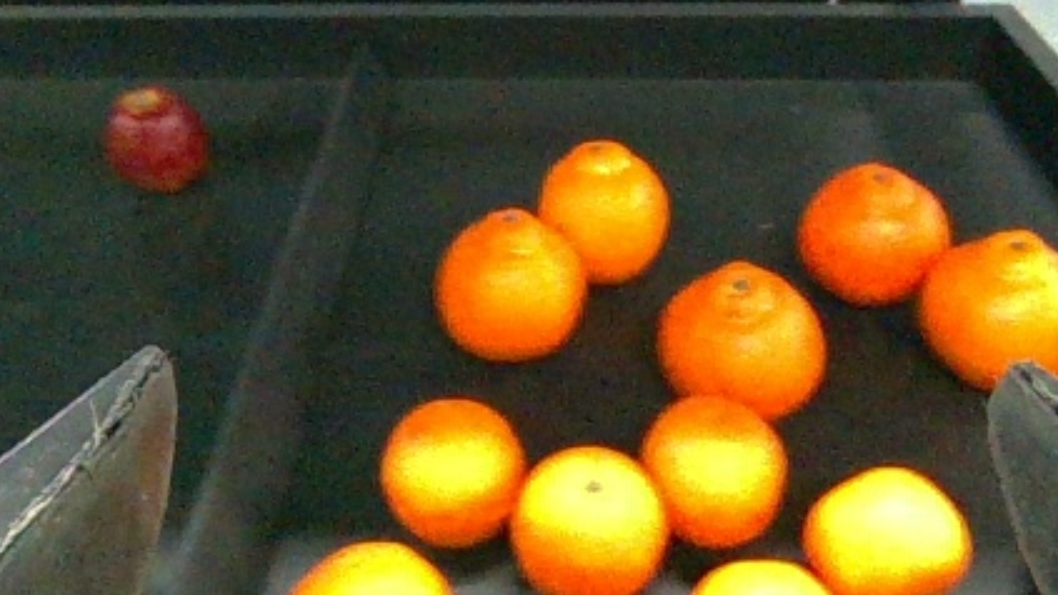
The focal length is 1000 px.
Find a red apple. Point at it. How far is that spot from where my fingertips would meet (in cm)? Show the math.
Where the fingertips would meet: at (579, 393), depth ~ 10.0 cm
Red apple: at (156, 141), depth ~ 79.9 cm
Forward = object depth - fingertip depth = 79.9 - 10.0 = 69.9 cm
Right of the fingertips ~ -28.5 cm
Down from the fingertips ~ -4.5 cm
Distance = sqrt(forward**2 + right**2 + down**2) = sqrt(69.9**2 + (-28.5)**2 + (-4.5)**2) = 75.6 cm
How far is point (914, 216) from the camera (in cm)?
65.5
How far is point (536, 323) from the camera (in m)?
0.623
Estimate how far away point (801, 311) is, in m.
0.589
